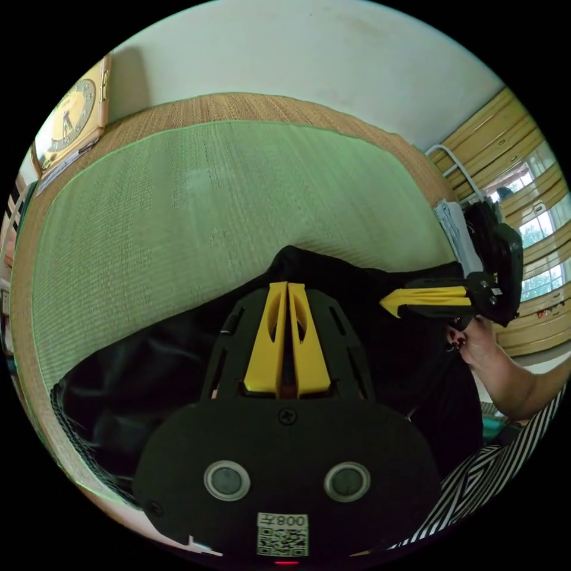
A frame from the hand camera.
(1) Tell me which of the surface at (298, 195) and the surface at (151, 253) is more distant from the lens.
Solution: the surface at (298, 195)
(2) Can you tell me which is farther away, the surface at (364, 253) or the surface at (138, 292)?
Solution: the surface at (364, 253)
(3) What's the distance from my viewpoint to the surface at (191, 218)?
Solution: roughly 23.9 centimetres
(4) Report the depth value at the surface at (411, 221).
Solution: roughly 38.3 centimetres
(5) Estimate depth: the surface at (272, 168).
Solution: roughly 29.4 centimetres
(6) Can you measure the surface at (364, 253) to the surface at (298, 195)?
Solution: roughly 16.9 centimetres
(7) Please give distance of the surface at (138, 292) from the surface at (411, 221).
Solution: roughly 65.6 centimetres
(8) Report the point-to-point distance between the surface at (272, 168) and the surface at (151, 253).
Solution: roughly 28.5 centimetres
